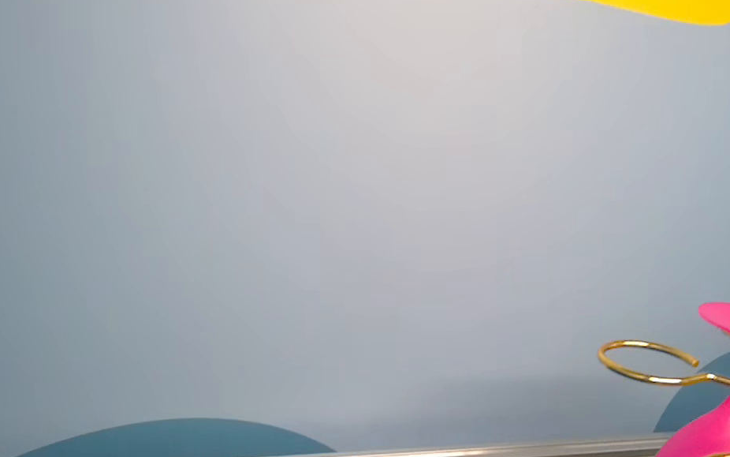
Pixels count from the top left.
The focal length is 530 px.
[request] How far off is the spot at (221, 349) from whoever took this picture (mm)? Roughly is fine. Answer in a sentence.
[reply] The spot at (221, 349) sits about 498 millimetres away.
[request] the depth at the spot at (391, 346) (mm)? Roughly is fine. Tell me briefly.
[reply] Looks like 521 millimetres.
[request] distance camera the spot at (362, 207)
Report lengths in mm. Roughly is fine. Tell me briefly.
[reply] Close to 489 millimetres.
